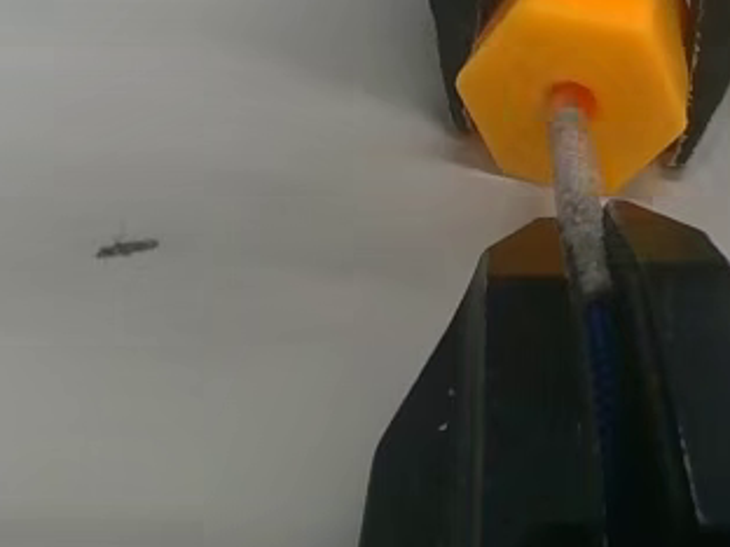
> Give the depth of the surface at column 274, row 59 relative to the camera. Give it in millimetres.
Close to 153 millimetres.
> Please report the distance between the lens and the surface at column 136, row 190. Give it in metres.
0.135 metres or so.
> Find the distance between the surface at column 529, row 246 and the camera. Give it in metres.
0.083 metres from the camera.
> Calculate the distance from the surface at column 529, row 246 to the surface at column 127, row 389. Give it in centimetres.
~5.5 centimetres
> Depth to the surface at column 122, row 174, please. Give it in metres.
About 0.137 metres from the camera.
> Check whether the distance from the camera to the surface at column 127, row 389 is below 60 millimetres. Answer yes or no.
No
